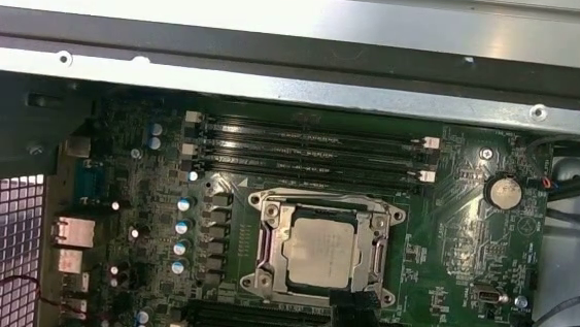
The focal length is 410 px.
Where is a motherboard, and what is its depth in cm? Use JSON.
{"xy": [230, 211], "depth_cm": 27.2}
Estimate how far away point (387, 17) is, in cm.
29.2
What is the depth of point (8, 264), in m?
0.216
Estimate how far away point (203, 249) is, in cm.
27.3
